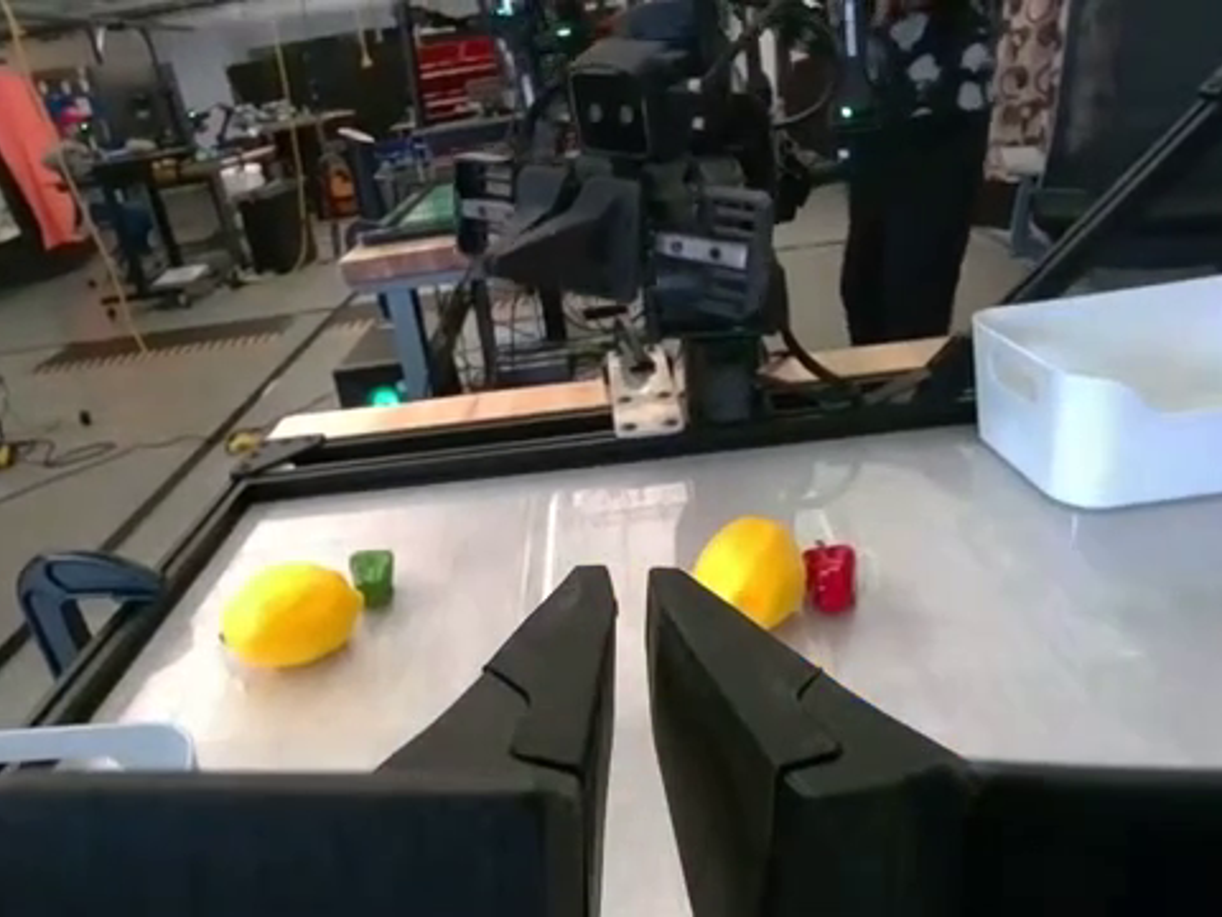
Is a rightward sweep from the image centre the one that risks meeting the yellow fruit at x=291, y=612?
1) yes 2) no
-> 2
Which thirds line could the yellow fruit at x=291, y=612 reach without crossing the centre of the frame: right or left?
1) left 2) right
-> 1
